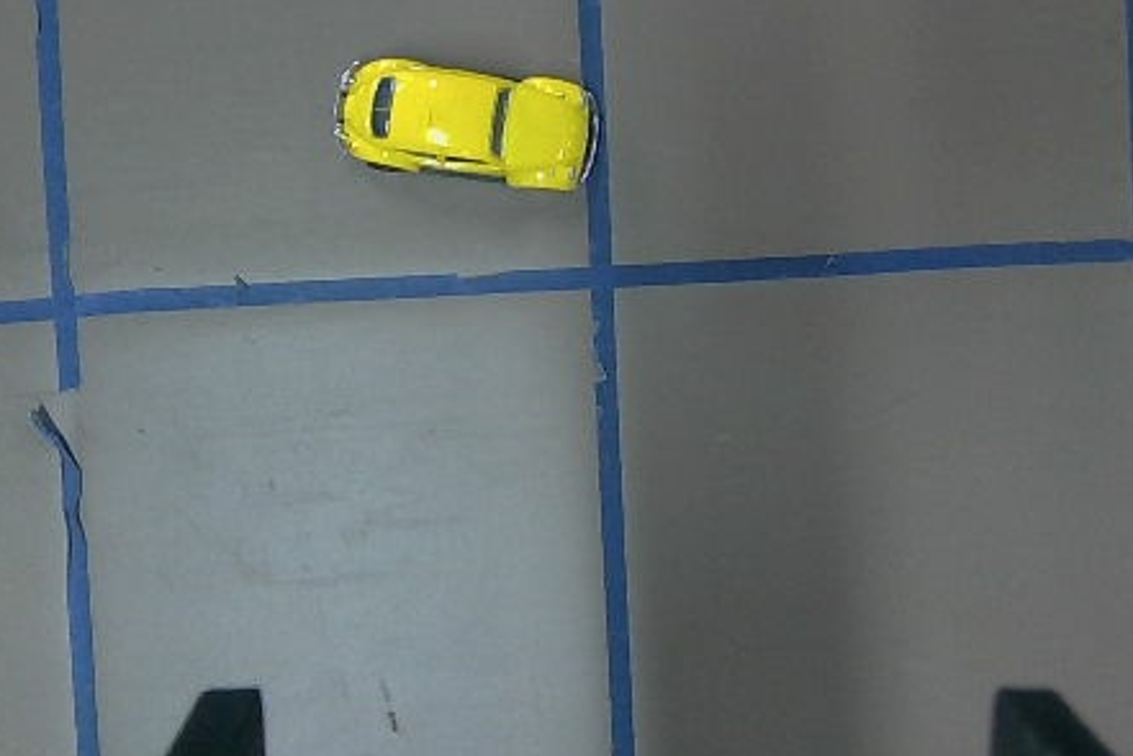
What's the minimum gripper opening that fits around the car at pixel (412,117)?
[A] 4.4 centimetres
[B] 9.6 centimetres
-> [A] 4.4 centimetres
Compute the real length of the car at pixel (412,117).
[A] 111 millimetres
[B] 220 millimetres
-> [A] 111 millimetres
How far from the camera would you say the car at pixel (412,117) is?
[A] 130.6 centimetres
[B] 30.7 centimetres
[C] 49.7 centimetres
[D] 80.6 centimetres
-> [C] 49.7 centimetres
